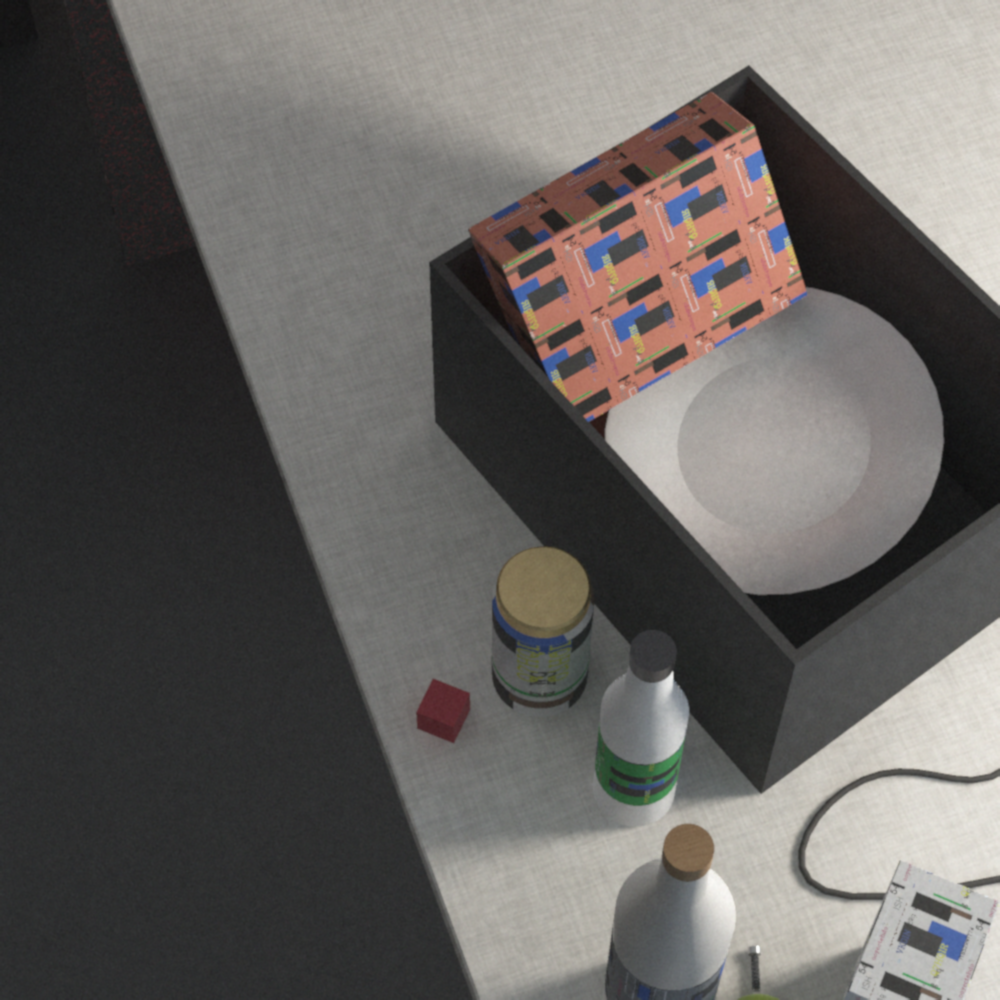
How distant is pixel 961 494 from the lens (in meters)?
1.840

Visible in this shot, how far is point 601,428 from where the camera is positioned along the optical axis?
186.4 centimetres

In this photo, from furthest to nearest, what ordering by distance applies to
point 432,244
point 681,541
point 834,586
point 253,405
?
point 253,405 → point 432,244 → point 834,586 → point 681,541

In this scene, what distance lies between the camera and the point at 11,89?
309.9 centimetres

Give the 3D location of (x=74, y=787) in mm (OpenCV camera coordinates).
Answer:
(-473, 320, 2614)

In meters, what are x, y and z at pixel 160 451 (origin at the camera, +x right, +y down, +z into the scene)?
(-0.408, -0.058, 2.828)

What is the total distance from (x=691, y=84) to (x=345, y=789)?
95.2cm

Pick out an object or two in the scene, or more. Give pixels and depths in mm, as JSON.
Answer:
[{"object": "bolt", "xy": [755, 966], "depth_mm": 1648}, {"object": "plate", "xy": [791, 444], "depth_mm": 1734}]

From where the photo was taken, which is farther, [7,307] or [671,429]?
[7,307]

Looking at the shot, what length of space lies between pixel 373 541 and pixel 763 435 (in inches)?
12.37

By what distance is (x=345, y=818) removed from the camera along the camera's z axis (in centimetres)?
259.8

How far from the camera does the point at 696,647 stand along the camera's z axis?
166.2 cm

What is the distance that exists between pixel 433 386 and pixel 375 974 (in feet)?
2.839

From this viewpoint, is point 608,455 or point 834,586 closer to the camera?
point 608,455

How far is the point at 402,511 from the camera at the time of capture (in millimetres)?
1834

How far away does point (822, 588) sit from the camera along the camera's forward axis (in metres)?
1.799

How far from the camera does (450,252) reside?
5.533 ft

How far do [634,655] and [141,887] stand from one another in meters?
1.188
